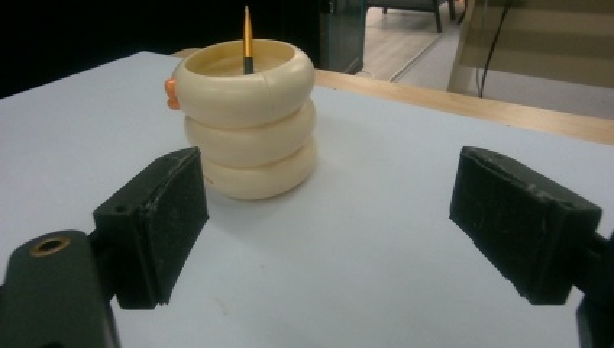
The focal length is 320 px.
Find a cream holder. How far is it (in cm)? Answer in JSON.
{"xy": [249, 112], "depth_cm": 19.9}
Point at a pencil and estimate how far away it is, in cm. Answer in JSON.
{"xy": [248, 50], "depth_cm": 23.8}
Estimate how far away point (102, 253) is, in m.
0.068
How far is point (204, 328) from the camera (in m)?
0.172
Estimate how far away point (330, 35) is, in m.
1.619
